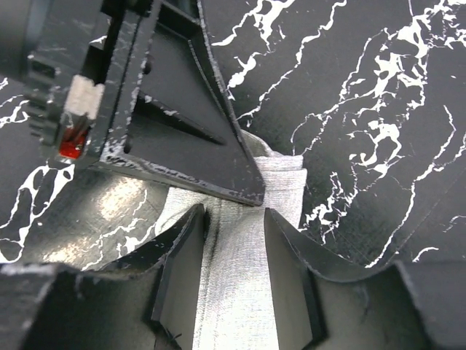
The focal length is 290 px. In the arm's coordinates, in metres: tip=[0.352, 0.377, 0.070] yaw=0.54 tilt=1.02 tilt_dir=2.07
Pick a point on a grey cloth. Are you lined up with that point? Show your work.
Grey cloth: at (235, 319)
Going straight down, the gripper lands at: (230, 216)
Error right in the image ≈ 0.003 m
Error up in the image ≈ -0.060 m
Image right, in the arm's axes = (cos(yaw), sin(yaw)) = (cos(0.54), sin(0.54)) = (0.858, 0.514)
Image up, in the arm's axes = (-sin(yaw), cos(yaw)) = (-0.514, 0.858)
Move = error right * image right + error up * image up = 0.003 * (0.858, 0.514) + (-0.060) * (-0.514, 0.858) = (0.033, -0.050) m
Target = tip + move = (0.352, 0.377) + (0.033, -0.050) = (0.385, 0.327) m
Distance to move = sqrt(0.033^2 + (-0.050)^2) = 0.060 m
Lined up (within 0.02 m)? 0.060 >= 0.02, so no
